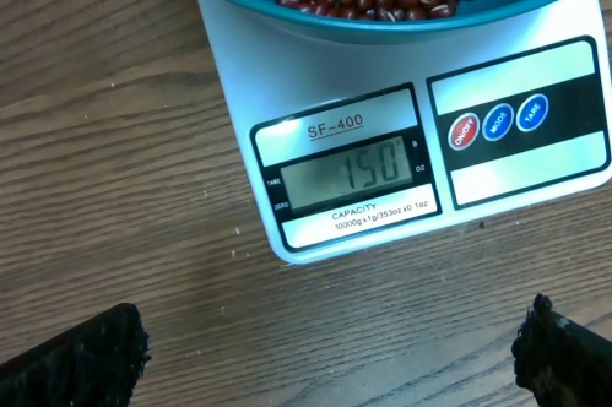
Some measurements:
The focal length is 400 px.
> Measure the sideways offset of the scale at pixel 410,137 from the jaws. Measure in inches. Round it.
1 to the right
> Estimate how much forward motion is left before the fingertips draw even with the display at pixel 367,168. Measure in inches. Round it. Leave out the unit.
3
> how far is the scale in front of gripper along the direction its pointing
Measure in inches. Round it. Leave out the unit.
3
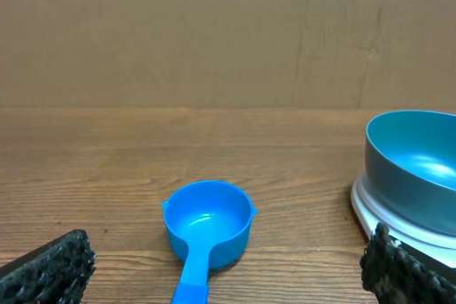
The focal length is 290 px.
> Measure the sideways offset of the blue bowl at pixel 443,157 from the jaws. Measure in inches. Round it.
10 to the right
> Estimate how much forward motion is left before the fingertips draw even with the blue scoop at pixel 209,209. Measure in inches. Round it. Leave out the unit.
7
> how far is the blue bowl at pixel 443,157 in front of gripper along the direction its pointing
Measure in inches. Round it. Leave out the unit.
10
